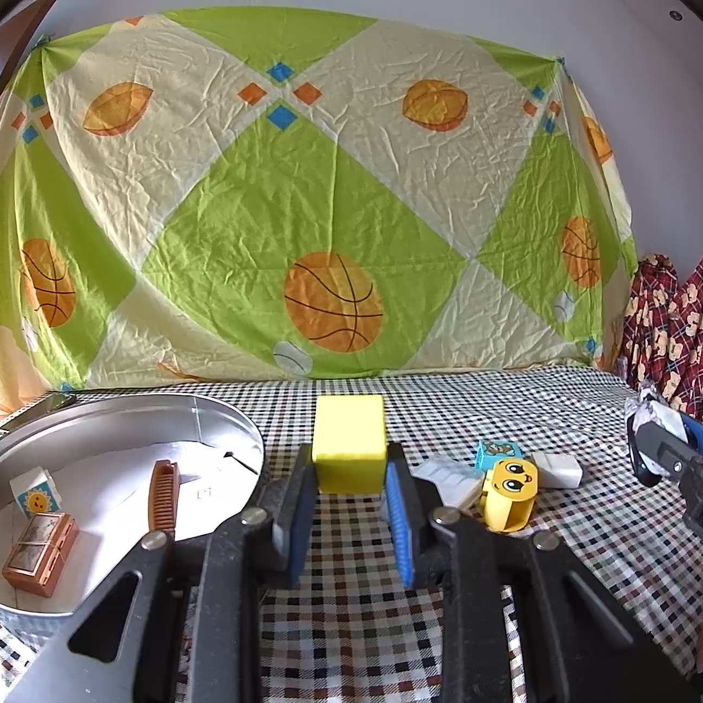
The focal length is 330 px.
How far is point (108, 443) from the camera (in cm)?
27.6
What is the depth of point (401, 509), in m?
0.083
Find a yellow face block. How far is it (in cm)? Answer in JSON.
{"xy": [508, 495], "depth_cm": 20.3}
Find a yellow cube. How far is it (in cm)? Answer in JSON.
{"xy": [350, 444], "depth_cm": 10.8}
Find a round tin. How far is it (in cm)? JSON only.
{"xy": [230, 428], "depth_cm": 27.6}
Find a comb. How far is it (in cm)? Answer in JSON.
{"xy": [163, 498], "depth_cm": 20.7}
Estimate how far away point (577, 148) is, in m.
0.499
